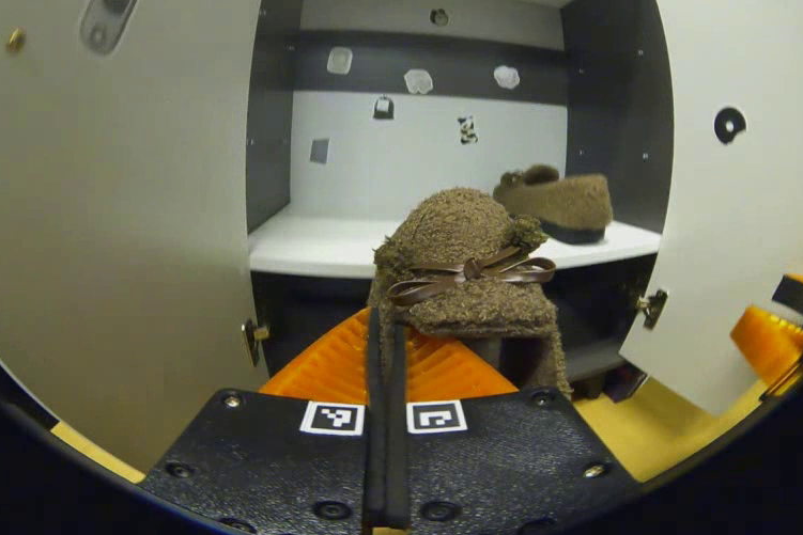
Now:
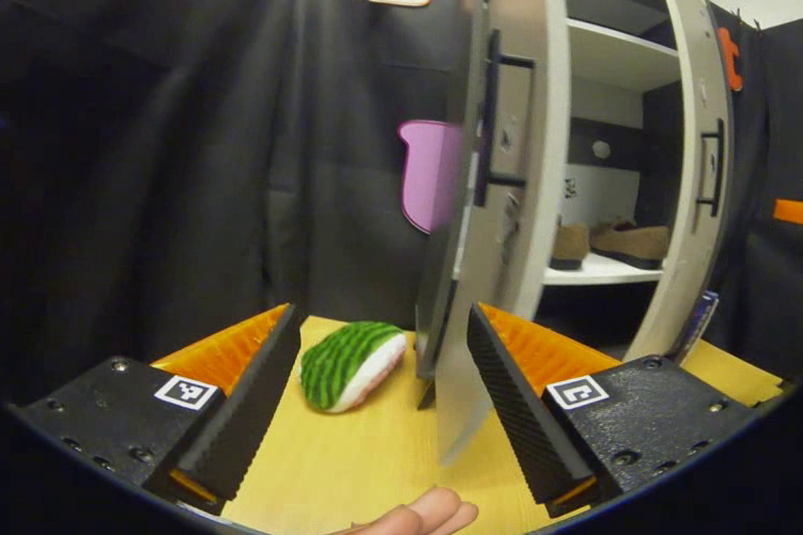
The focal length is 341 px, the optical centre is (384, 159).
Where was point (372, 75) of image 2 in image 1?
hidden
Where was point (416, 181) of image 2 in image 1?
hidden
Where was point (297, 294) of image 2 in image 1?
hidden
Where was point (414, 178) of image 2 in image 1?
hidden
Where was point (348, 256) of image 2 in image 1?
hidden
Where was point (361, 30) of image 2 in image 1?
out of view
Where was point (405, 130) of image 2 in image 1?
hidden
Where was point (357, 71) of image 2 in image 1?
hidden
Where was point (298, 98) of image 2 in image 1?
hidden
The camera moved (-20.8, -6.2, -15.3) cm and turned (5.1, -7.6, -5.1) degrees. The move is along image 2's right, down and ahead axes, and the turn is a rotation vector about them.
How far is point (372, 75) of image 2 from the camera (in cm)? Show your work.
Same point in image 1: hidden, so can't triangulate
Depth ≈ 77.3 cm
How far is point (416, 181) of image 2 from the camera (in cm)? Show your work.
Same point in image 1: hidden, so can't triangulate
Depth ≈ 77.5 cm
